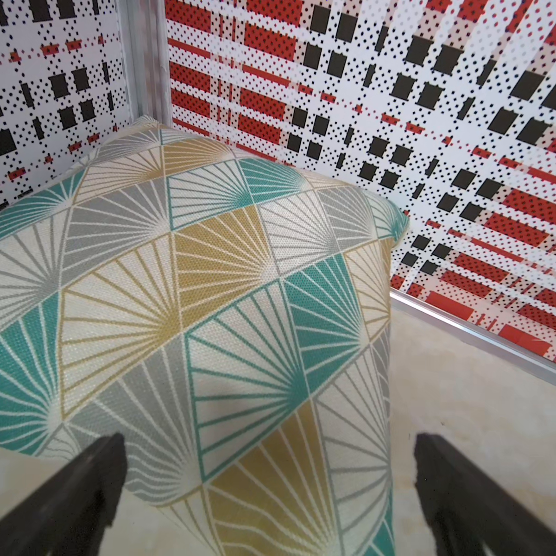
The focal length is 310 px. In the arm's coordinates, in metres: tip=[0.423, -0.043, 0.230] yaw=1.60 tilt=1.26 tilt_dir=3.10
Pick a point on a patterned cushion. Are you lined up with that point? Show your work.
Patterned cushion: at (202, 288)
Where the gripper would land if lowered vertically: (231, 516)
Gap right in the picture ~ -0.031 m
Gap up in the picture ~ 0.103 m
Picture right, in the arm's axes = (cos(yaw), sin(yaw)) = (cos(1.60), sin(1.60)) = (-0.029, 1.000)
Picture up, in the arm's axes = (-sin(yaw), cos(yaw)) = (-1.000, -0.029)
Move = gap right * picture right + gap up * picture up = -0.031 * (-0.029, 1.000) + 0.103 * (-1.000, -0.029) = (-0.102, -0.034) m
Goal = tip + move = (0.423, -0.043) + (-0.102, -0.034) = (0.321, -0.077) m
Distance to move = sqrt((-0.102)**2 + (-0.034)**2) = 0.108 m
Lined up (within 0.02 m)? 0.108 >= 0.02, so no
